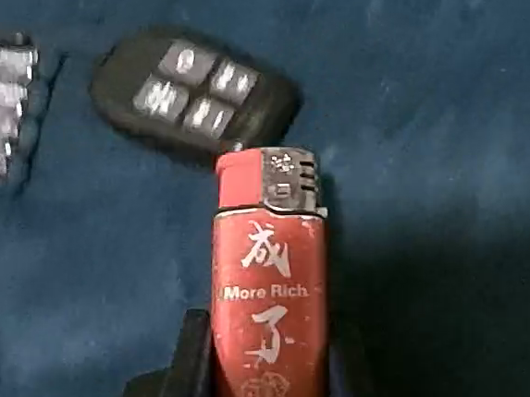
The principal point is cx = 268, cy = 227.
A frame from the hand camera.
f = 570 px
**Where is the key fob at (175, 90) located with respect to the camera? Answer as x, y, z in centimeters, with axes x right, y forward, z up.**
[-2.3, 15.0, 2.9]

